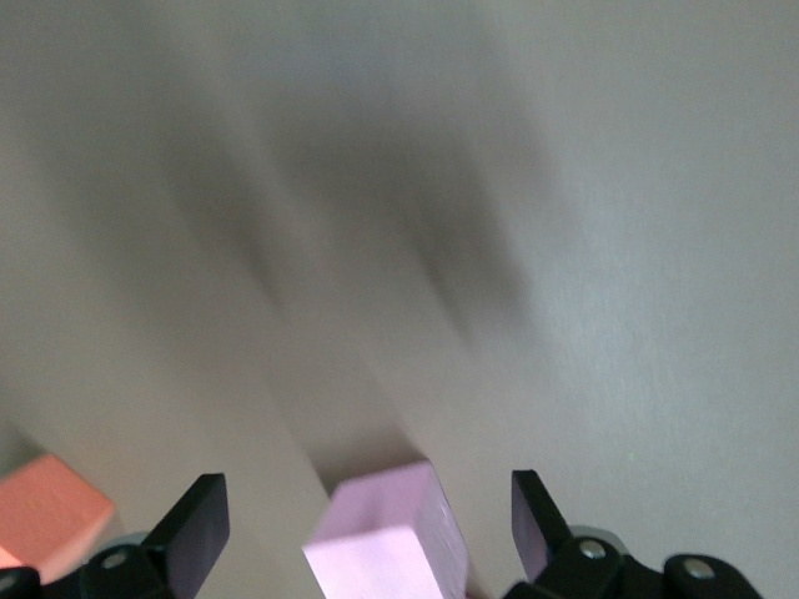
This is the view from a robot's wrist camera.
<question>lateral offset of the pink cube from the end effector's fingertips. Report lengths in m.</question>
<answer>right by 0.005</answer>
<question>How far forward must the end effector still travel before its fingertips come level with the pink cube, in m? Number only.</question>
<answer>0.058</answer>
<question>As viewed from the wrist camera, by how much is the pink cube above or below the gripper's line, in m?</question>
<answer>down by 0.059</answer>
